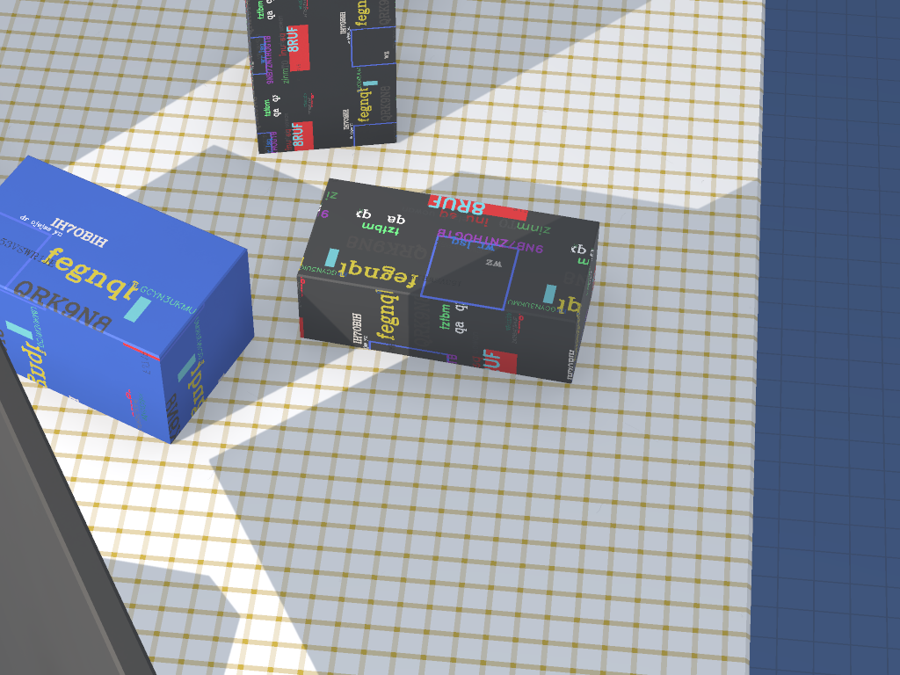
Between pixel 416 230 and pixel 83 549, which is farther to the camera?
pixel 416 230

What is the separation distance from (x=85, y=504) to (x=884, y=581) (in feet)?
3.081

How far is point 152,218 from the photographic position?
1157 mm

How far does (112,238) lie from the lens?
114.8 centimetres

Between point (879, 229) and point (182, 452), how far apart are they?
112.4cm

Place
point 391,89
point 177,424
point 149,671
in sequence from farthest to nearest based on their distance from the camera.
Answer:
point 391,89, point 177,424, point 149,671

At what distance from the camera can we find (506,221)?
1183mm

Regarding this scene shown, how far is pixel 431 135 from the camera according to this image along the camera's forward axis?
1.284 meters

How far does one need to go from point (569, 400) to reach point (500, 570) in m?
0.103

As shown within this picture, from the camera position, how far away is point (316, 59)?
1.226m

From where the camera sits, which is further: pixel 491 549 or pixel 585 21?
pixel 585 21

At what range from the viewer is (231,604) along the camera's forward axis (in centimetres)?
109.9

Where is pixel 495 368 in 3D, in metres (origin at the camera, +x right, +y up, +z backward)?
(0.022, -0.015, -1.183)

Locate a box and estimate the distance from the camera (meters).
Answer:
[117, 300], 1.125 meters

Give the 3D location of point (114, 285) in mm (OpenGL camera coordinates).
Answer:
(-154, 24, -1130)

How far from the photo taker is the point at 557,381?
1180 millimetres

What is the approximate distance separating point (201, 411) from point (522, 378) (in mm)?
154

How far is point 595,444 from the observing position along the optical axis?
45.58 inches
